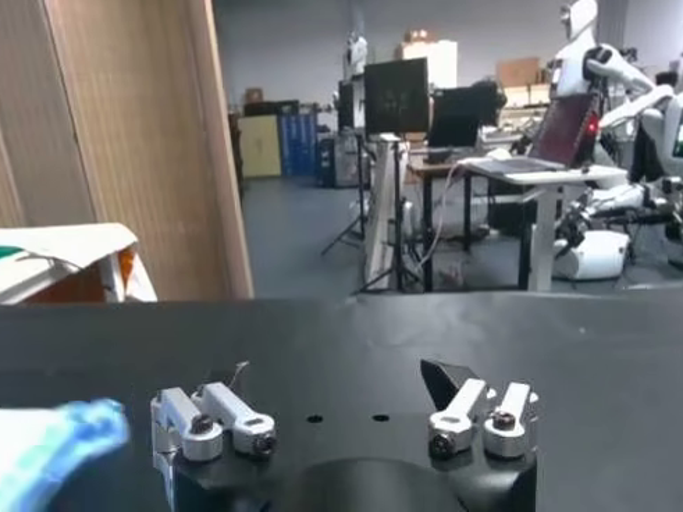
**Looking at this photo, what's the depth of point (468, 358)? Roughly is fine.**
Its depth is about 48 centimeters.

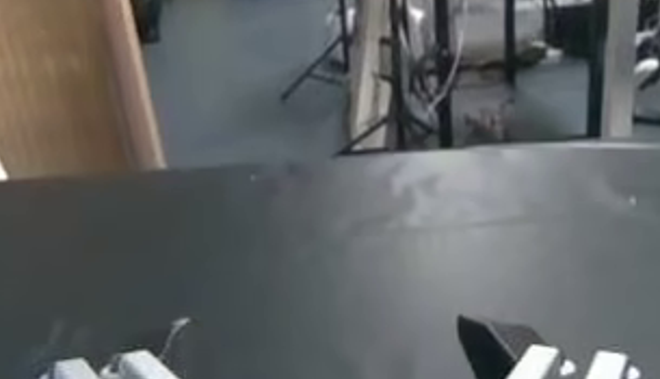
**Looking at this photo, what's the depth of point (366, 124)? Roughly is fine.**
Its depth is about 264 centimeters.

